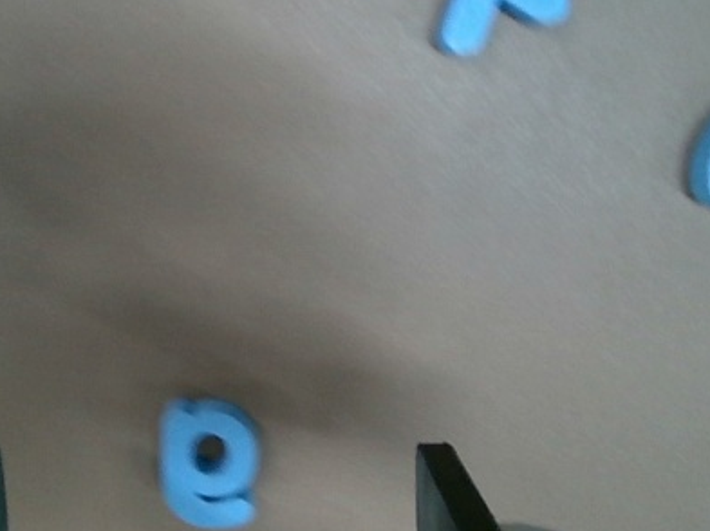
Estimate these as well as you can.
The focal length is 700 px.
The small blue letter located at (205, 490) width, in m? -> 0.025 meters
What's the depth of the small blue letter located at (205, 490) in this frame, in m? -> 0.177 meters
